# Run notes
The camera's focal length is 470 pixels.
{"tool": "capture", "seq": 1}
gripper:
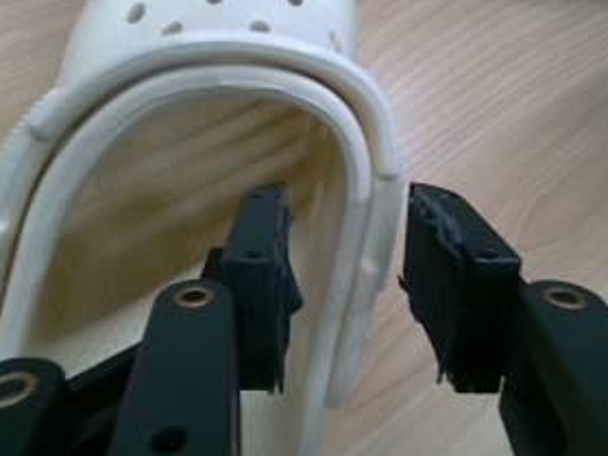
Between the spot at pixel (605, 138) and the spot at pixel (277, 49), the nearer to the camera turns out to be the spot at pixel (277, 49).
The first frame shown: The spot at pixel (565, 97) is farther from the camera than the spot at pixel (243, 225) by 168 mm.
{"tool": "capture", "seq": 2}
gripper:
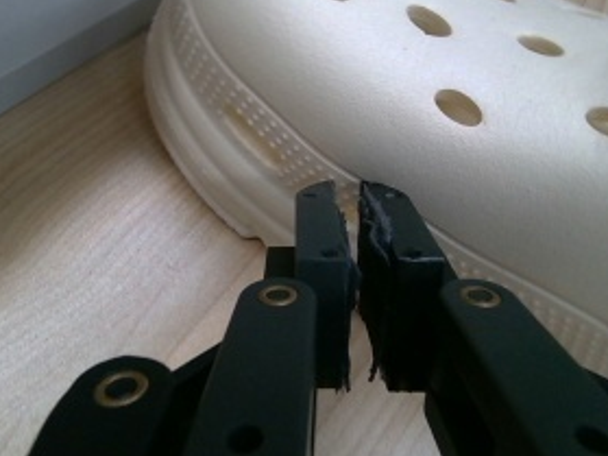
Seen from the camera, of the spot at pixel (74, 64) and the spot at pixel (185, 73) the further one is the spot at pixel (74, 64).
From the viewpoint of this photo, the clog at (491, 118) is 95 mm away.
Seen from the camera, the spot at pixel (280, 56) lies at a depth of 109 mm.
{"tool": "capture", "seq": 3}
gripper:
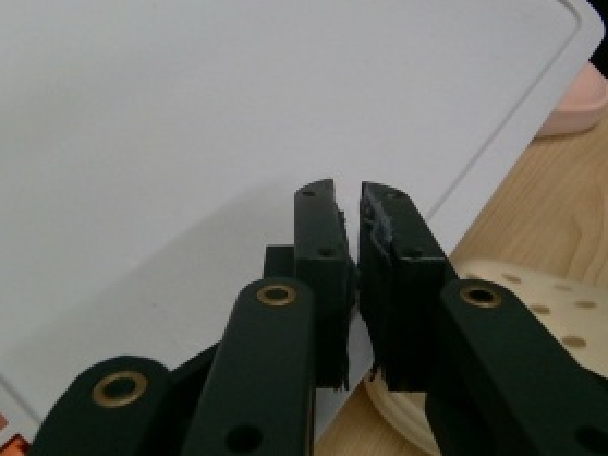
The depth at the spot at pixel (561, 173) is 395 mm.
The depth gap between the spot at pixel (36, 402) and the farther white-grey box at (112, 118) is 24 mm.
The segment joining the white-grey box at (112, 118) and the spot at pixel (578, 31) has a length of 173 mm.
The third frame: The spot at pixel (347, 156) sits 118 mm from the camera.
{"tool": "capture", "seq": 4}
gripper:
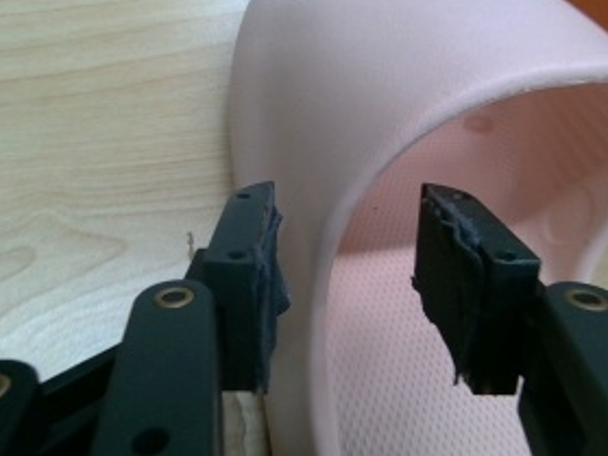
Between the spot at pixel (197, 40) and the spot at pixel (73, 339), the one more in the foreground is the spot at pixel (73, 339).
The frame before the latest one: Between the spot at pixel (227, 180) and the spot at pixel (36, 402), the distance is 56 mm.
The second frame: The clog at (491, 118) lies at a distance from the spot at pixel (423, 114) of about 14 mm.
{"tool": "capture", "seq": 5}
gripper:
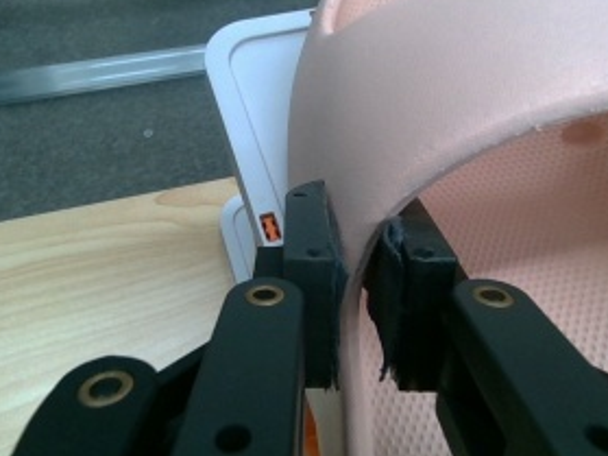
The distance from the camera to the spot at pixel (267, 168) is 164 mm.
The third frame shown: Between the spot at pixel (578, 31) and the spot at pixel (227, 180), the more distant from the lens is the spot at pixel (578, 31).
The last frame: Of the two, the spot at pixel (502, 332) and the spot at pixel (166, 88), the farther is the spot at pixel (166, 88).
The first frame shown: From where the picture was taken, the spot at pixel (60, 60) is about 193 mm away.
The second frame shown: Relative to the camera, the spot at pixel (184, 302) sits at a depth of 126 mm.
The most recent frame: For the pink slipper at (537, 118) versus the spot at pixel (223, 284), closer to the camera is the pink slipper at (537, 118).
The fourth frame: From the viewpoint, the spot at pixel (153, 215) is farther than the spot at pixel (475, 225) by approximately 59 mm.
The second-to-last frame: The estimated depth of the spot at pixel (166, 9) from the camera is 178 mm.
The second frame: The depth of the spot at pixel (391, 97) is 96 mm.
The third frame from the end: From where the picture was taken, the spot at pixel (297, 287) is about 73 mm away.
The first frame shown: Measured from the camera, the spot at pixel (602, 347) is 61 mm away.
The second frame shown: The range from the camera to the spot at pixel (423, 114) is 95 mm.
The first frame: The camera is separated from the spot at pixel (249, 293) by 77 mm.
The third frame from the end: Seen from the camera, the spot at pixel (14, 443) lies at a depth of 79 mm.
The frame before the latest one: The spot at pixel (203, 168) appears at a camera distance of 156 mm.
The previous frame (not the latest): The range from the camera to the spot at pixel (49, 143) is 147 mm.
